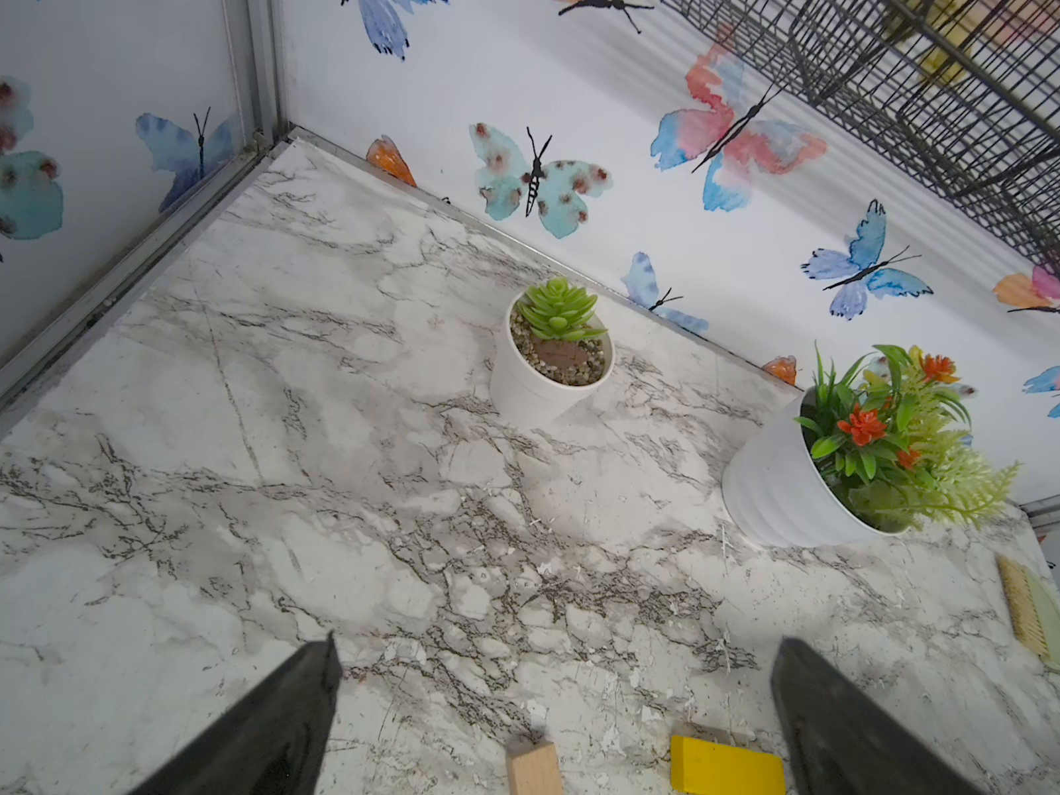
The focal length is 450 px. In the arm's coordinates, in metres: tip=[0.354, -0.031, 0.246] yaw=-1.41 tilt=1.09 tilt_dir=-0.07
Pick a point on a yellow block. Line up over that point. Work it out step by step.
Yellow block: at (714, 768)
Where the gripper would land: (392, 695)
Offset right in the picture ≈ 0.227 m
Offset up in the picture ≈ -0.040 m
Picture right, in the arm's axes = (cos(yaw), sin(yaw)) = (cos(-1.41), sin(-1.41)) = (0.160, -0.987)
Picture up, in the arm's axes = (-sin(yaw), cos(yaw)) = (0.987, 0.160)
Move = offset right × picture right + offset up × picture up = 0.227 × (0.160, -0.987) + (-0.040) × (0.987, 0.160) = (-0.003, -0.230) m
Target = tip + move = (0.354, -0.031) + (-0.003, -0.230) = (0.351, -0.261) m
Distance to move = √((-0.003)² + (-0.230)²) = 0.230 m
Already lined up (within 0.02 m)? 0.230 ≥ 0.02, so no
